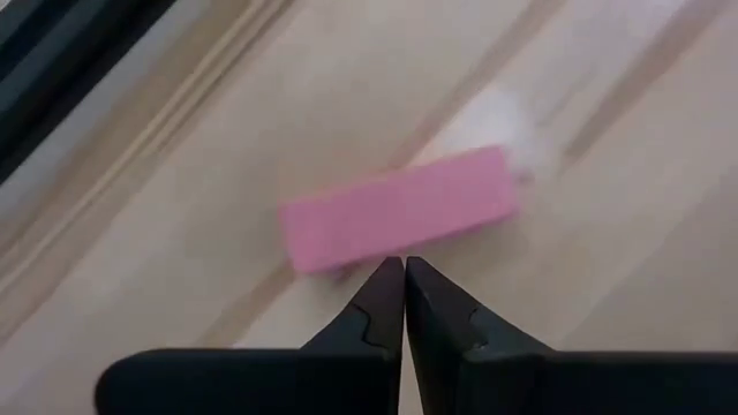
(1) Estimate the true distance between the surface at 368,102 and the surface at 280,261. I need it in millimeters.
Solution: 62 mm
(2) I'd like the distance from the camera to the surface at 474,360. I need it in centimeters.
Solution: 5.6 cm
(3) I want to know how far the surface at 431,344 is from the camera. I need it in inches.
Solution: 2.9 in
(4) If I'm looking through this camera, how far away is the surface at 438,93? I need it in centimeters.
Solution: 12.7 cm
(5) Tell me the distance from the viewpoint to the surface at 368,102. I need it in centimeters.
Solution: 12.6 cm
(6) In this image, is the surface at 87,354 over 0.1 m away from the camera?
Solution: yes
